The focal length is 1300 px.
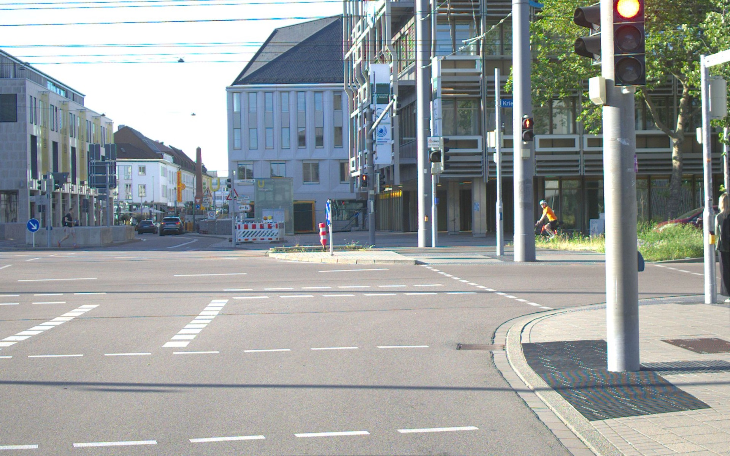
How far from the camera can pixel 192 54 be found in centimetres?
3684

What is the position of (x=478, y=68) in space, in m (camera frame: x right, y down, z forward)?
(5.84, -7.73, 65.62)

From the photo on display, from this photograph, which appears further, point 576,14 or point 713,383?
point 576,14

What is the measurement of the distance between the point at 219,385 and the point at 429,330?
4.90m

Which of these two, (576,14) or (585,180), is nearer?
(576,14)

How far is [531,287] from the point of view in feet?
74.6

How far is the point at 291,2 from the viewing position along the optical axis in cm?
3427

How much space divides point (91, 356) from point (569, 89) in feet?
182

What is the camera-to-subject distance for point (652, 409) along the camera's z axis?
9304 mm

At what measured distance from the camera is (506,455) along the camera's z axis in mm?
7931

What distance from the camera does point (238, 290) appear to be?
22220 millimetres

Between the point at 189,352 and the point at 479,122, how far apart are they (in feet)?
198

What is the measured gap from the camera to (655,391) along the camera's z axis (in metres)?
10.3

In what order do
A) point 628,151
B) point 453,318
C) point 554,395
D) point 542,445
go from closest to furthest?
1. point 542,445
2. point 554,395
3. point 453,318
4. point 628,151

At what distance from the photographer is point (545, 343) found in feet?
45.8

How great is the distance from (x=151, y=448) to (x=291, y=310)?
10.2 metres

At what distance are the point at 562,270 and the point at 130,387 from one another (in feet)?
55.3

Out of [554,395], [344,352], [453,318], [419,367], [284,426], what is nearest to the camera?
[284,426]

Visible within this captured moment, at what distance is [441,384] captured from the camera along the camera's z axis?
10.9 m

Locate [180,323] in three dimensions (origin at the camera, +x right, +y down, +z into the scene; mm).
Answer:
(-2286, 1250, 16394)

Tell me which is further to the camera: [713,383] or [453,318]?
[453,318]

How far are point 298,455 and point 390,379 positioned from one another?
3.43m

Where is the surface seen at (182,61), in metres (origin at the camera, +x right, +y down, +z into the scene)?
(-5.11, -4.56, 37.01)
